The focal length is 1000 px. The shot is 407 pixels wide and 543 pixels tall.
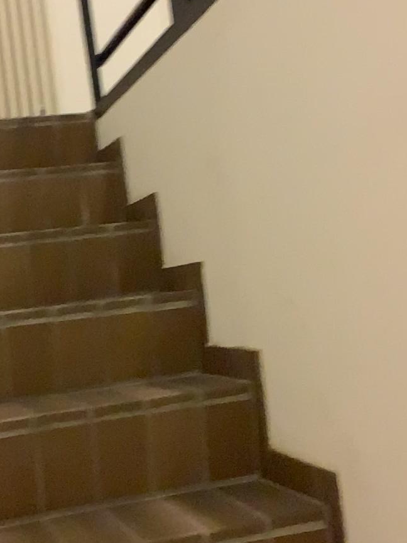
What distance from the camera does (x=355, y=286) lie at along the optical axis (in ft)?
5.03

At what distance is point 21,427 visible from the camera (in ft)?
5.87

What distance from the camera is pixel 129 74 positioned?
274 cm

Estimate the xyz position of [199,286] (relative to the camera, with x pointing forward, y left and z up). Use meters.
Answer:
(2.18, 0.01, -0.03)

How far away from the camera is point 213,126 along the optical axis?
206 centimetres

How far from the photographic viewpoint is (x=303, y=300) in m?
1.71

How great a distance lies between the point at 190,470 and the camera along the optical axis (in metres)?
1.90

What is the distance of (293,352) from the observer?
69.9 inches

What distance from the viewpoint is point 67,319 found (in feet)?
6.86

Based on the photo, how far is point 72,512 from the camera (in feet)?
5.78
